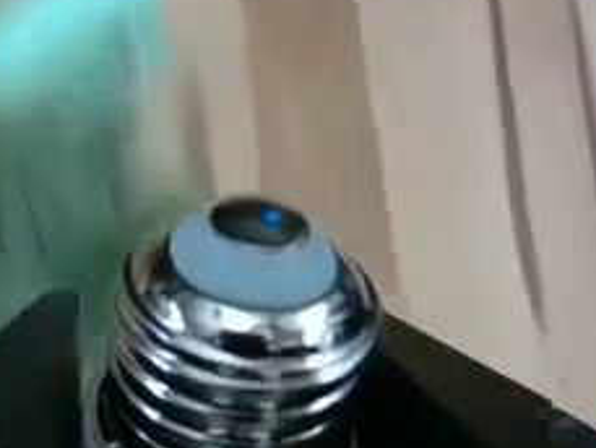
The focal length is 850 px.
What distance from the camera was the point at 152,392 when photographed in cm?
8.0

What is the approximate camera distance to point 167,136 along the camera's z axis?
0.30 meters

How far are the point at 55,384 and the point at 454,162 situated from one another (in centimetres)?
25.7

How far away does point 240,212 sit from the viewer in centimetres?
9.0

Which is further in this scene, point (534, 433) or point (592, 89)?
point (592, 89)

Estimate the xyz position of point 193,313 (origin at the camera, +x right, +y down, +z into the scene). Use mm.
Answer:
(-10, 8, 79)

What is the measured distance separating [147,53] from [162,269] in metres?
0.24

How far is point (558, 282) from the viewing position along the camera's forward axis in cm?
31.5

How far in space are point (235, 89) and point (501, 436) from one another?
24.8cm

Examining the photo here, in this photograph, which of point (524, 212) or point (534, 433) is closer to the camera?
point (534, 433)

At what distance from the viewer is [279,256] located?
0.09 metres

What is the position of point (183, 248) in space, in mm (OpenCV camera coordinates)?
(-12, 2, 84)

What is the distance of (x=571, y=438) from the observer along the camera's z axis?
0.242 ft

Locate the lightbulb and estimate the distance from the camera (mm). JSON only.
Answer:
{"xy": [230, 394], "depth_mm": 78}

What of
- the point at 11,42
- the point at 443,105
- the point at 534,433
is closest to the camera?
the point at 534,433

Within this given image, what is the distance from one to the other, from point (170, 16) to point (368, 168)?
0.09 meters

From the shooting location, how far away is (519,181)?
0.32 metres

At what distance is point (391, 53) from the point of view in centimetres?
33.0
